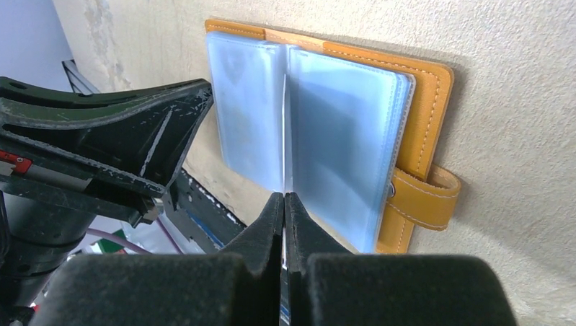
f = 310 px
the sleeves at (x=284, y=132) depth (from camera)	17.4 cm
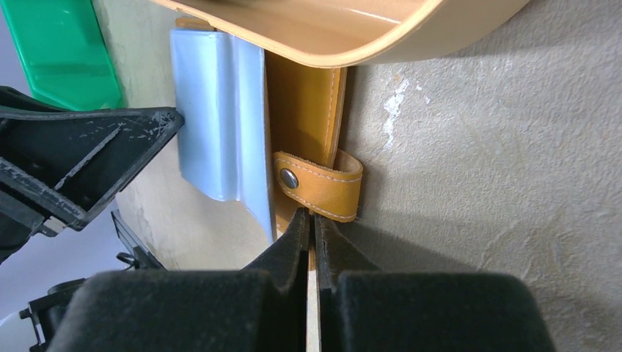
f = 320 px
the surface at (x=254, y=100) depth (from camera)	13.8 cm
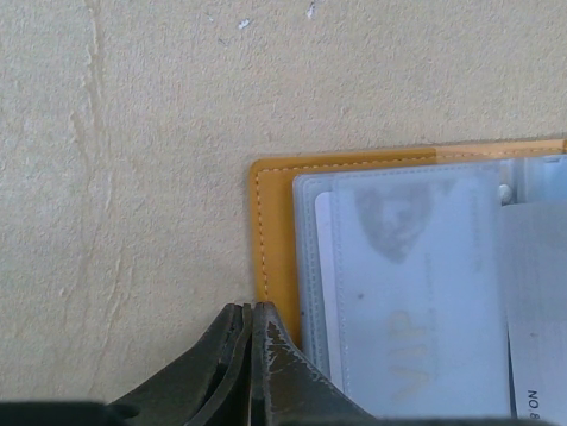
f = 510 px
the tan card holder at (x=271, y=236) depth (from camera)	15.1 cm
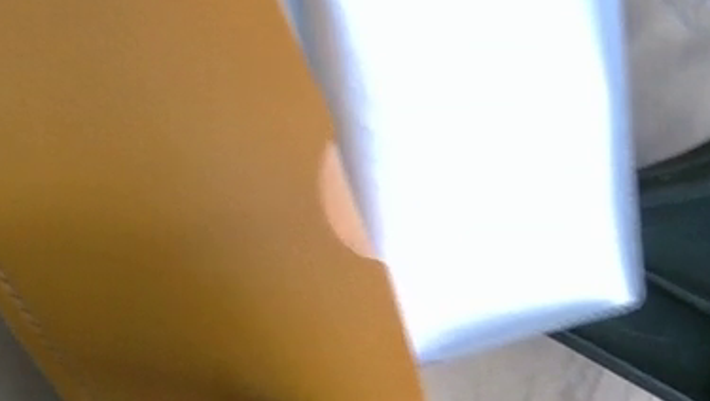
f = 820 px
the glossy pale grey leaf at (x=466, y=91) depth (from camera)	15.1 cm
